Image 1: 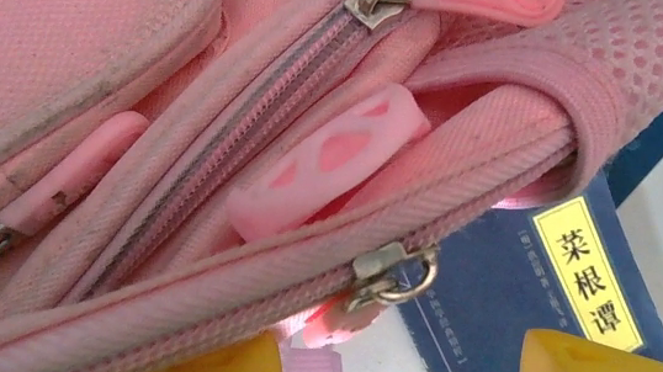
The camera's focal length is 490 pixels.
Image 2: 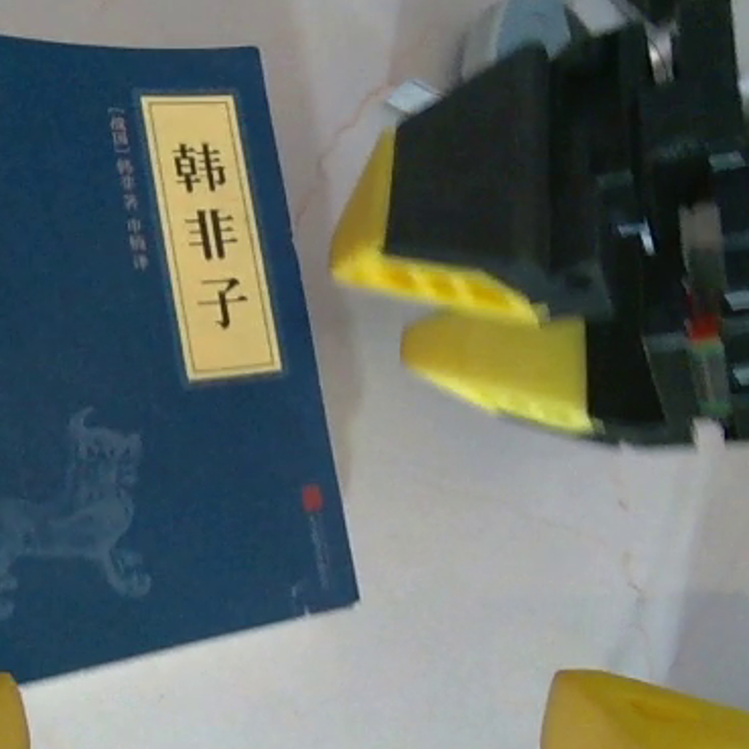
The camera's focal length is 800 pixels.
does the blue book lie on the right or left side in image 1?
right
